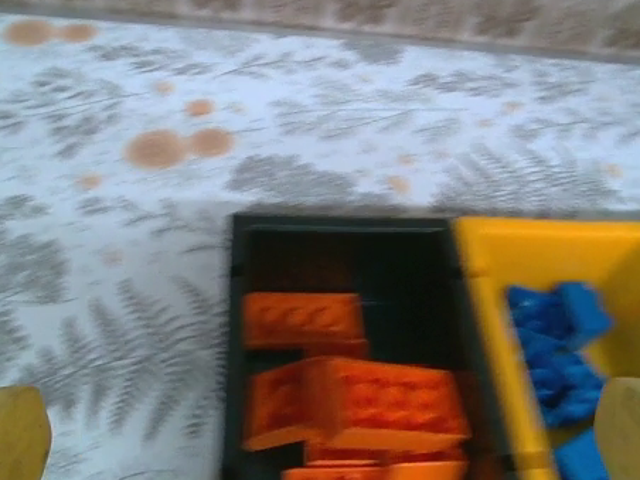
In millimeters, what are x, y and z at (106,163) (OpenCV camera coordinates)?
(-152, -55, 387)

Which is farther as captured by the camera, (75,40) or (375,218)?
(75,40)

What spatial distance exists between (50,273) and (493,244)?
260mm

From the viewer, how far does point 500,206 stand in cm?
41.2

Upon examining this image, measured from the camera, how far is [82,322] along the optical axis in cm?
31.9

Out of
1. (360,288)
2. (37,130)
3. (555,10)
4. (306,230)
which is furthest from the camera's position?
(555,10)

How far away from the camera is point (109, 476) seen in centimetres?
27.5

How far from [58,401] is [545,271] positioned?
0.278m

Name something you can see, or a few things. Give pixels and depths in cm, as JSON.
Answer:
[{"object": "black bin", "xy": [334, 241], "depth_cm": 28.6}]

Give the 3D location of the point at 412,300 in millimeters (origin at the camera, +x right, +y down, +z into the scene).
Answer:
(56, 36, 336)

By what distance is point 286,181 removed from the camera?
0.398m

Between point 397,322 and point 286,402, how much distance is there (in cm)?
9.8

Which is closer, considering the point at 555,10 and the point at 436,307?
the point at 436,307

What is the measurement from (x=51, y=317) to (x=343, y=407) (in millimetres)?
185

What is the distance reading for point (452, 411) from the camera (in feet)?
0.848

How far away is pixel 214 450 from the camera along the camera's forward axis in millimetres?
289

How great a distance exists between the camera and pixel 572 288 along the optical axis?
33.0 centimetres

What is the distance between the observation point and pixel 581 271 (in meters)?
0.324
